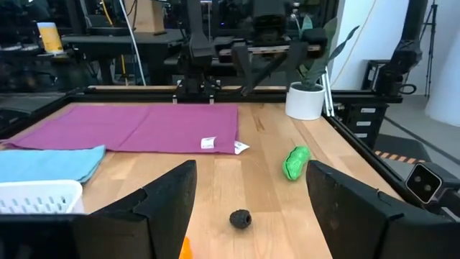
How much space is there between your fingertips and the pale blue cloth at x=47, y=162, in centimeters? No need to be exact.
roughly 45cm
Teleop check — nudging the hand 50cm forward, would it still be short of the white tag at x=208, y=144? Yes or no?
no
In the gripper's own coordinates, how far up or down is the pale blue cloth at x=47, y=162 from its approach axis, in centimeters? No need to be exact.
down by 13cm
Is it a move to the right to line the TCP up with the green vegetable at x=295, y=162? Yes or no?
yes
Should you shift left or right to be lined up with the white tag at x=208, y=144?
left
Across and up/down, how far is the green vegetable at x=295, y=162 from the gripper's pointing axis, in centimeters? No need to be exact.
right by 9cm and down by 12cm
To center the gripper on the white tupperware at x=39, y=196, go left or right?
left
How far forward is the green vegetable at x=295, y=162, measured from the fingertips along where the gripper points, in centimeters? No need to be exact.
roughly 24cm
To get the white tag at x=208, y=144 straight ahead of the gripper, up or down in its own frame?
down
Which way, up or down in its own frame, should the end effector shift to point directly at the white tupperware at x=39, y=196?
down
